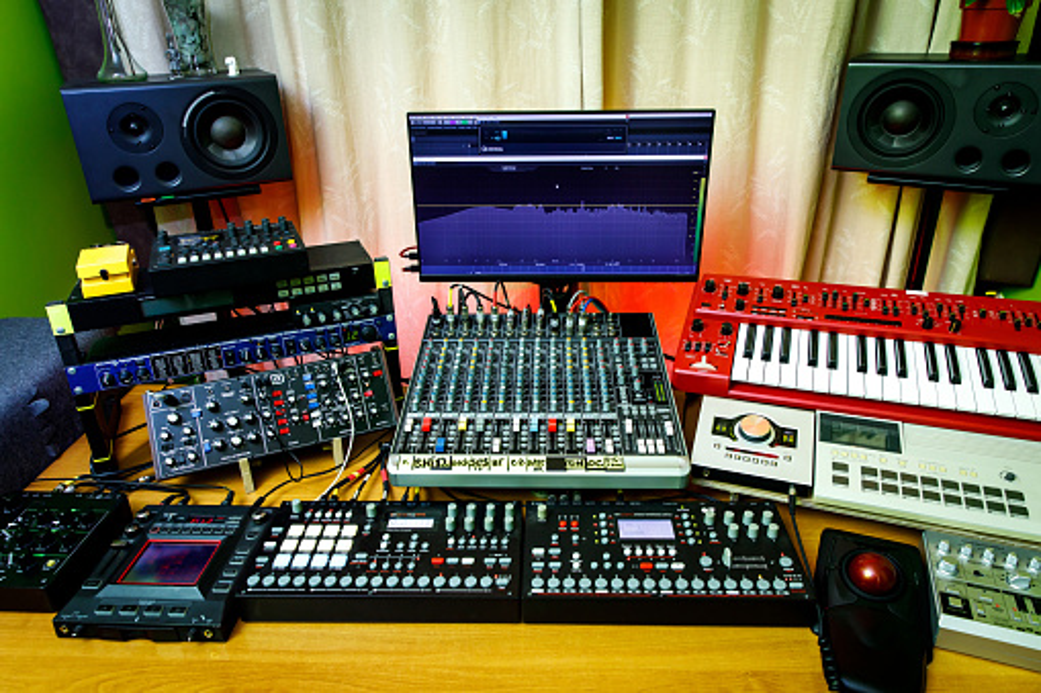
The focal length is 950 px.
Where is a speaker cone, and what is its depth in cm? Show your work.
Position in the image: (900, 119)
Edge pixels: (851, 140), (947, 97)
Apparent size = √((947 − 851)² + (140 − 97)²) = 105 px
Physical size ≈ 17.8 cm
Depth = focal length × physical size ÷ apparent size = 950 × 17.8 ÷ 105 = 161.0 cm
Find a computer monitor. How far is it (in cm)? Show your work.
Position in the image: (561, 195)
Edge pixels: (414, 195), (704, 195)
Apparent size = 704 − 414 = 290 px
Physical size ≈ 49.0 cm
Depth = focal length × physical size ÷ apparent size = 950 × 49.0 ÷ 290 = 160.5 cm
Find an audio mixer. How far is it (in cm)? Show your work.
Position in the image: (540, 405)
Edge pixels: (405, 405), (673, 405)
Apparent size = 673 − 405 = 268 px
Physical size ≈ 40.4 cm
Depth = focal length × physical size ÷ apparent size = 950 × 40.4 ÷ 268 = 143.2 cm
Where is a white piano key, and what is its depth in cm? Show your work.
Position in the image: (1001, 391)
Edge pixels: (990, 350), (1009, 418)
Apparent size = √((1009 − 990)² + (418 − 350)²) = 71 px
Physical size ≈ 10.3 cm
Depth = focal length × physical size ÷ apparent size = 950 × 10.3 ÷ 71 = 137.8 cm
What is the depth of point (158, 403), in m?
1.452
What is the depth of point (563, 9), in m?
1.730
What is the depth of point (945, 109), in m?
1.551
